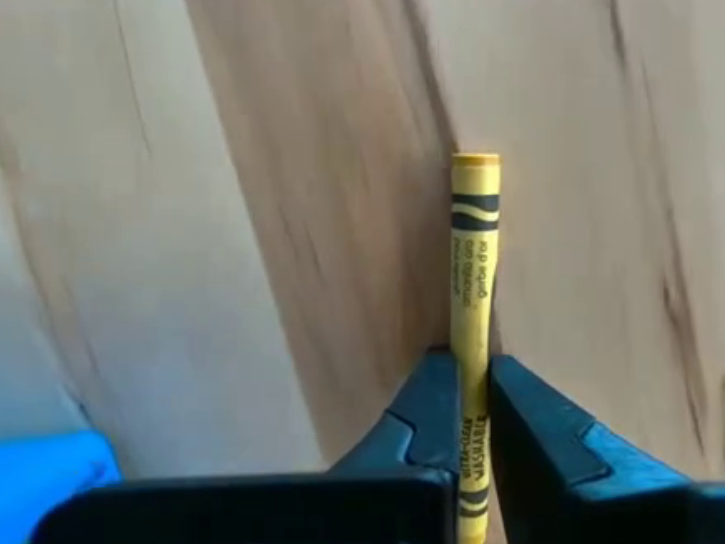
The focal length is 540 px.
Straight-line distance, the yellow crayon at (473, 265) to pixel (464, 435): 3.2 cm.
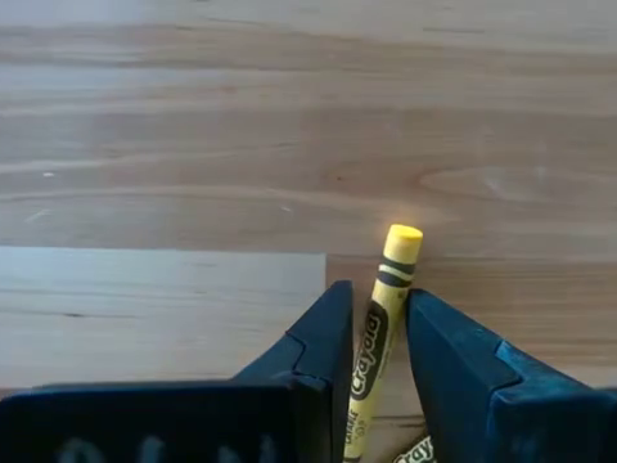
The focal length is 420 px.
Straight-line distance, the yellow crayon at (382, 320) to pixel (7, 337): 10.5 cm.
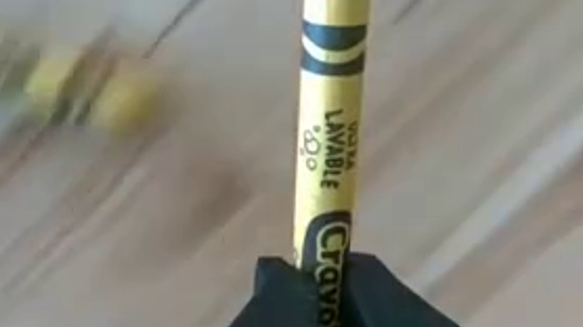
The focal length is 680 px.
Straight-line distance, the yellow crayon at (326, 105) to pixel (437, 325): 3.0 cm.
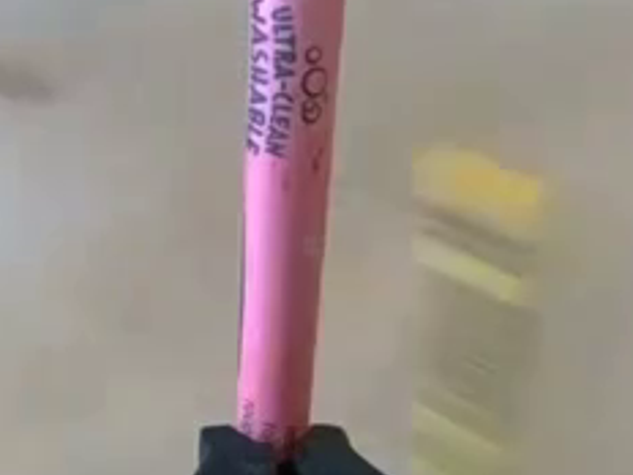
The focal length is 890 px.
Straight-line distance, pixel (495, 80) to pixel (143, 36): 5.6 cm.
